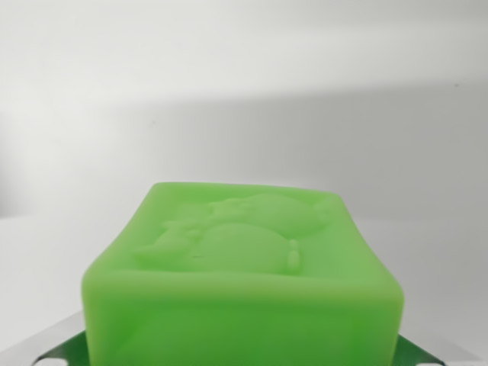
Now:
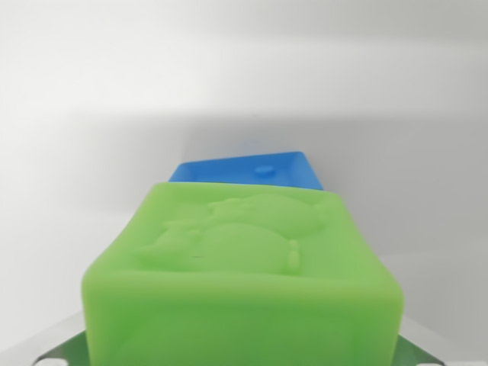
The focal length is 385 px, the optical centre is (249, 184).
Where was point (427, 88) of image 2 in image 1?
[13, 62]
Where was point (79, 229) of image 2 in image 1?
out of view
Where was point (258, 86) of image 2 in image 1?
out of view
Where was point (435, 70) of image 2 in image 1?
[13, 46]
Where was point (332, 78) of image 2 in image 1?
out of view
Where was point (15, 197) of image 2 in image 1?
out of view
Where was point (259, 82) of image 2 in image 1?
out of view
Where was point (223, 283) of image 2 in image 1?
moved
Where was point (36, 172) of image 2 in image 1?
out of view
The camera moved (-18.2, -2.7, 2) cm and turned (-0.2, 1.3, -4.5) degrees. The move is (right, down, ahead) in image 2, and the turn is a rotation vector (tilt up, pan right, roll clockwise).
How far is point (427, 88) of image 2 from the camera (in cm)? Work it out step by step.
Match in image 1: (13, 62)
Lens distortion: small
With the camera's turn undone = (13, 62) rotated by (0.2, -1.3, 4.5) degrees = (11, 40)
Disparity in x = 11 - 427 = -416 px
Pixels from centre = 11 - 249 = -238 px
Depth = (focal length × move right - pixels from centre × move ahead) / disparity = (385 × (-18.2) - (-238) × 2) / (-416) = (-7007 - (-476)) / (-416) = -6531 / (-416) = 15.7 cm
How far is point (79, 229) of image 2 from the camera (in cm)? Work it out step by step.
Match in image 1: out of view, so can't triangulate
Depth ≈ 17.7 cm
